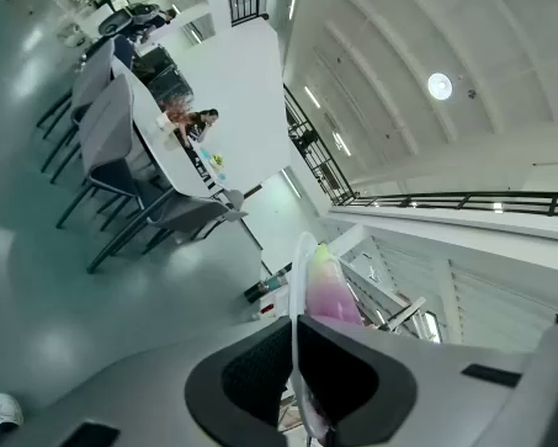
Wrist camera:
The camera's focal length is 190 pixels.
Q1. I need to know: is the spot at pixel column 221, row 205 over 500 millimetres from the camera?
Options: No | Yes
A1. Yes

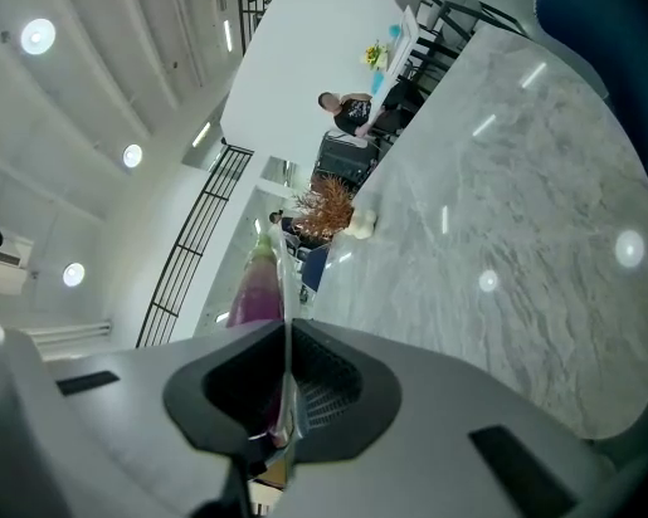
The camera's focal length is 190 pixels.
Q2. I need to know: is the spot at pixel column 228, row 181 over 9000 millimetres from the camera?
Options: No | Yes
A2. No

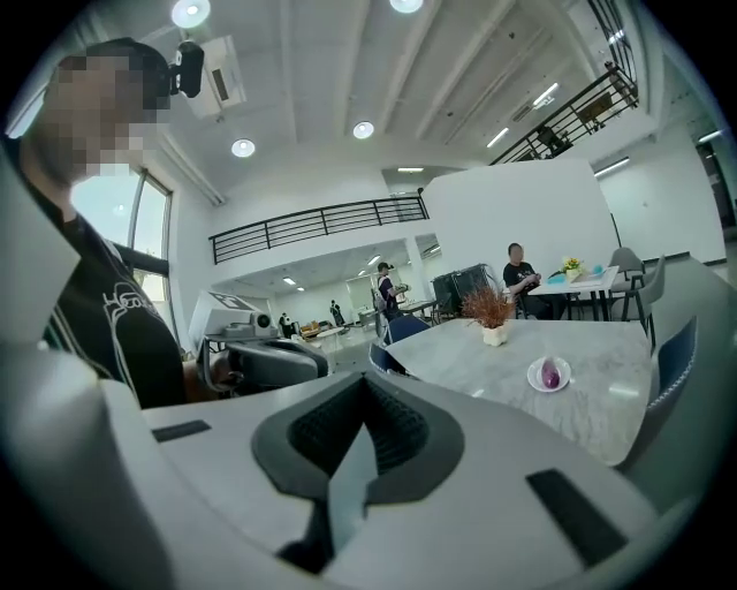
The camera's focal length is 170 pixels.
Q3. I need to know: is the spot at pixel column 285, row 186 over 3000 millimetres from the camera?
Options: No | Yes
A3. Yes

